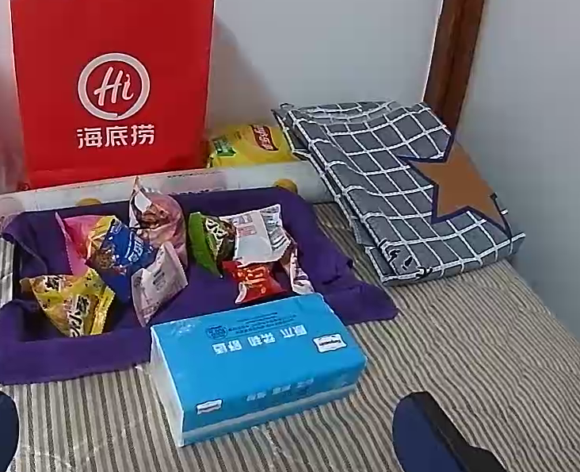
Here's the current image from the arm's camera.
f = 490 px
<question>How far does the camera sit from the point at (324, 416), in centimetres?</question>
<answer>Close to 39.6 centimetres.</answer>
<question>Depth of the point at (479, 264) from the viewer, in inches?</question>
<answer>It's 23.9 inches away.</answer>
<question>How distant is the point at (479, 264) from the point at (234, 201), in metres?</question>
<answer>Approximately 0.328 metres.</answer>
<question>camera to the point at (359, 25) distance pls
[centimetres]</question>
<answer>Roughly 73.9 centimetres.</answer>
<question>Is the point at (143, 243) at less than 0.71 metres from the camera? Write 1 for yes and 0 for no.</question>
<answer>1</answer>
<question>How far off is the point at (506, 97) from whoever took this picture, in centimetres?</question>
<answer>Its depth is about 74.0 centimetres.</answer>
